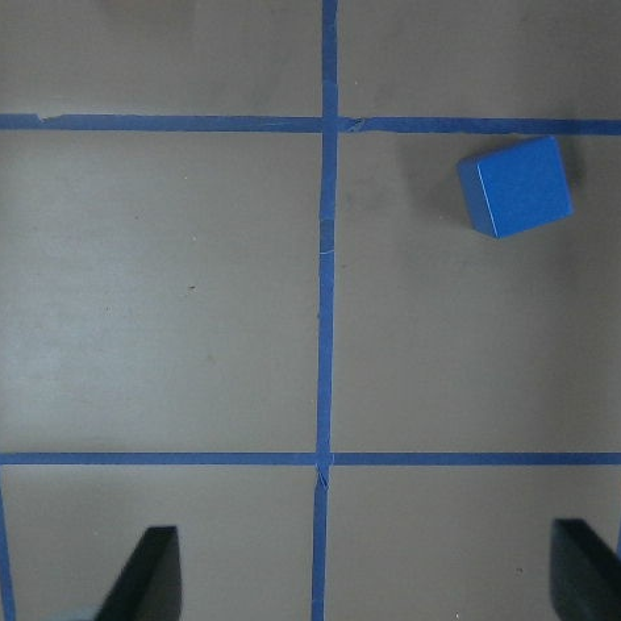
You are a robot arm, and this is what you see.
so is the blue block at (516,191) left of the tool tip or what no
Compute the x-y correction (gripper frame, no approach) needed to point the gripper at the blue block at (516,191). right by 4.2in; up by 4.3in
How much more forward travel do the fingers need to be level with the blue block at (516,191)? 8.6in
